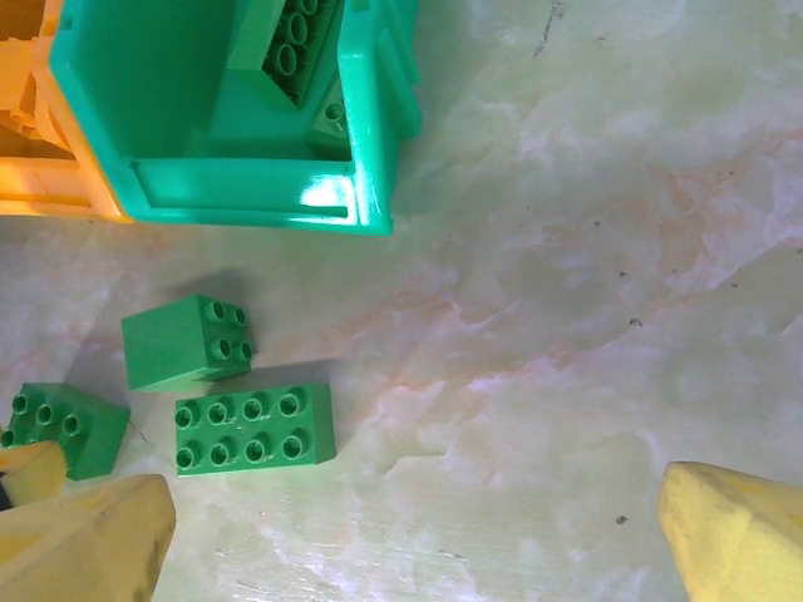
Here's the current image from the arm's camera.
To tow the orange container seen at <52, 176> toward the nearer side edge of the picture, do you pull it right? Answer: no
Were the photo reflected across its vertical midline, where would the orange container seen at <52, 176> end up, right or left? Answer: right
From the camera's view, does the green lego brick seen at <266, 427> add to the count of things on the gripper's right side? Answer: no
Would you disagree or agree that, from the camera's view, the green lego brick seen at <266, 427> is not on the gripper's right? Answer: agree
